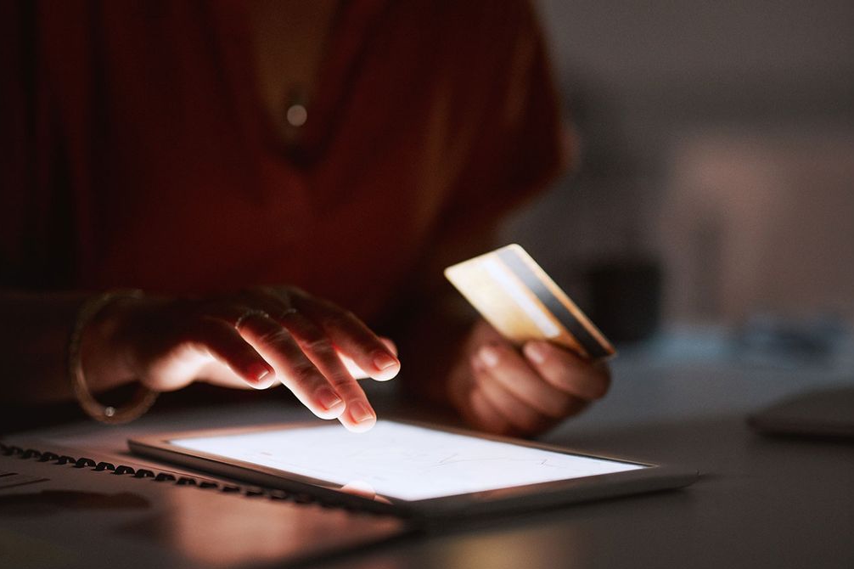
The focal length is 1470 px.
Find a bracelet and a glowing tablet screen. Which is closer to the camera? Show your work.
Bracelet: pixel (77, 367), depth ≈ 78.9 cm
Glowing tablet screen: pixel (401, 458), depth ≈ 67.6 cm
Compare the depths: 67.6 < 78.9
Closer to the camera: glowing tablet screen
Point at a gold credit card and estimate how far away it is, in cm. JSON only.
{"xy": [525, 302], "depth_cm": 74.7}
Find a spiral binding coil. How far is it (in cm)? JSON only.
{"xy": [154, 476], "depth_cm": 65.4}
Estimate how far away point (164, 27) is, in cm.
94.5
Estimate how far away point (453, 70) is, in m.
1.061
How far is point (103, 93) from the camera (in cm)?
95.0
